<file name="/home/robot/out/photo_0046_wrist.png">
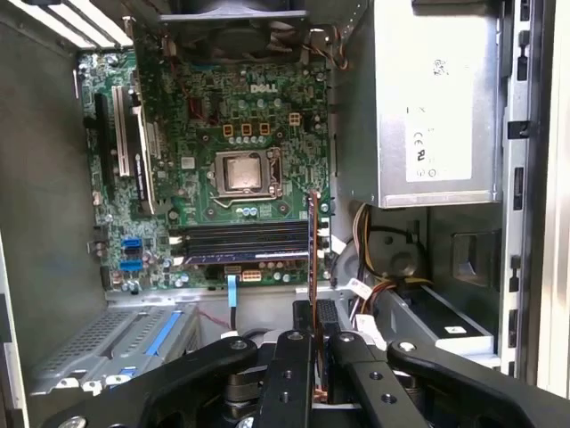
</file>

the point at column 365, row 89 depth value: 241 millimeters
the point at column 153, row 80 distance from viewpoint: 307 millimeters
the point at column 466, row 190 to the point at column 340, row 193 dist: 146 millimeters
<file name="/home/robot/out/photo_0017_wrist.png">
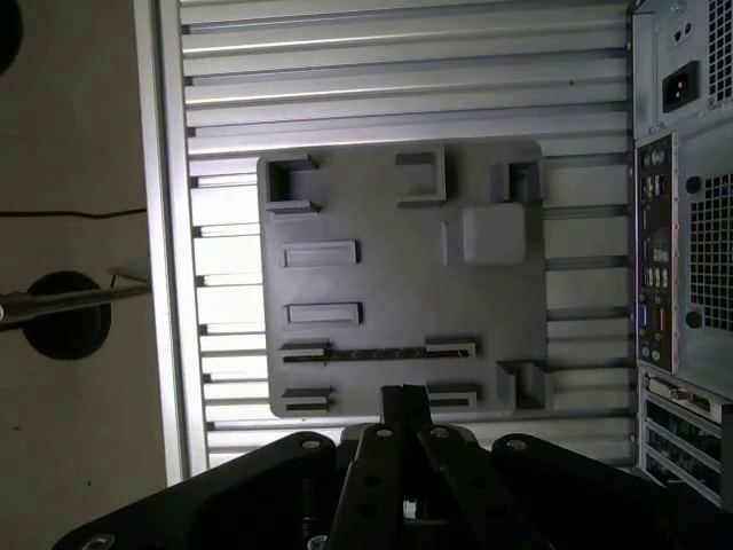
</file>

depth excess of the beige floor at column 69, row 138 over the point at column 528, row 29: 805 millimeters
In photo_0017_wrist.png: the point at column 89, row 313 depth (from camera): 1137 millimeters
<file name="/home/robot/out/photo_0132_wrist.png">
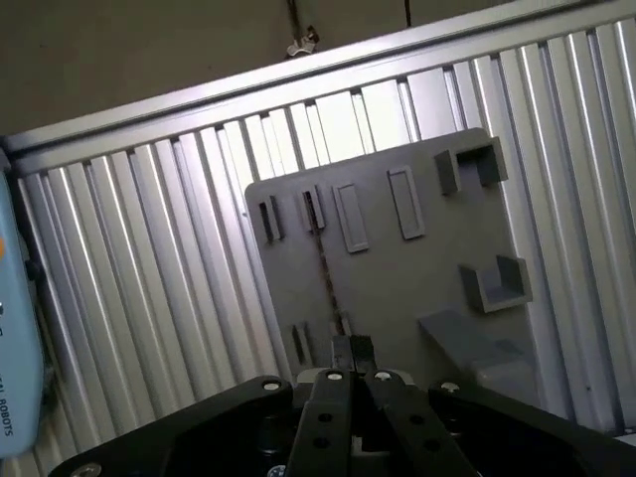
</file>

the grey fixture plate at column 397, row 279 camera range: 329 millimeters
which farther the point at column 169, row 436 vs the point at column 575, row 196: the point at column 575, row 196
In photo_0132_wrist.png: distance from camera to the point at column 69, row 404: 351 millimeters
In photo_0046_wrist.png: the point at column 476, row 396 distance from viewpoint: 87 millimeters
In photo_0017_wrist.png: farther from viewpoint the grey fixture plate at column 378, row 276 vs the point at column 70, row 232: the point at column 70, row 232
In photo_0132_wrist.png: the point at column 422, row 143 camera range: 322 millimeters
